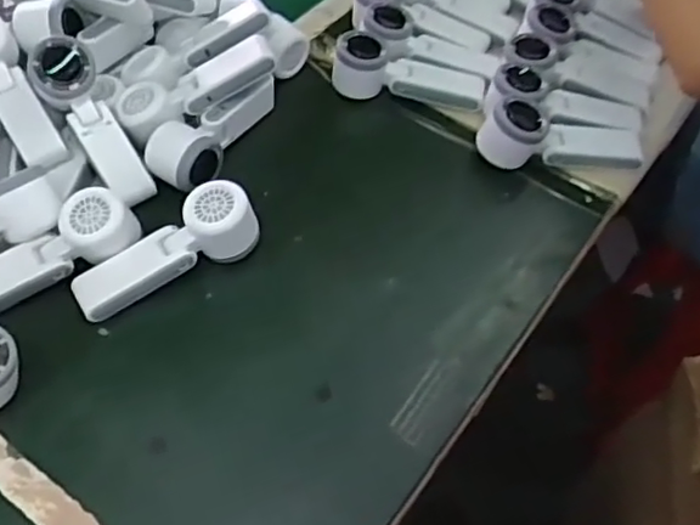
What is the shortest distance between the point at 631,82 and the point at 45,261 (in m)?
0.63

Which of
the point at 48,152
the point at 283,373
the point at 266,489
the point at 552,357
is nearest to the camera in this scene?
the point at 266,489

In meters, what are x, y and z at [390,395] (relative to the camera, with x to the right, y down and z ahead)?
(0.033, 0.107, 0.563)

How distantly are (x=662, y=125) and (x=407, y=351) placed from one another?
0.40 meters

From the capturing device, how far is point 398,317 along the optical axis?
598mm

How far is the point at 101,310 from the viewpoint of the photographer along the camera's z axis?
0.59 m

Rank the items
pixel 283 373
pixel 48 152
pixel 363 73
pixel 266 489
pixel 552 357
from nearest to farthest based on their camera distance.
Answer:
pixel 266 489 → pixel 283 373 → pixel 48 152 → pixel 363 73 → pixel 552 357

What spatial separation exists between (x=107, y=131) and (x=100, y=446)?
11.64 inches

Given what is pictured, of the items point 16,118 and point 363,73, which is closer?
point 16,118

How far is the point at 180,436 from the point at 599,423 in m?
0.95

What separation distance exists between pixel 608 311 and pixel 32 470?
94.1 centimetres

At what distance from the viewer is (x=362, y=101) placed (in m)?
0.79

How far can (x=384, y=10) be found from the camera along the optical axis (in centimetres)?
77.4

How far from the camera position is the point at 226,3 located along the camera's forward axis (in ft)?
2.60

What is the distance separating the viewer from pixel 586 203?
27.15 inches

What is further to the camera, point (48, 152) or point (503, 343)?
point (48, 152)

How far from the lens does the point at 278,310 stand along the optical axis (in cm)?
61.4

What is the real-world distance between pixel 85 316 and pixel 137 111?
0.21m

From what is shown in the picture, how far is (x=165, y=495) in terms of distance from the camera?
1.673 feet

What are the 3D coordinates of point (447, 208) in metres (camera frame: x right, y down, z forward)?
(0.100, -0.055, 0.719)

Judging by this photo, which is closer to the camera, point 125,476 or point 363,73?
point 125,476

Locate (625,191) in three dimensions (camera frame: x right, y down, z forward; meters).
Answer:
(0.284, -0.073, 0.723)

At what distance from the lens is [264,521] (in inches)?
19.62
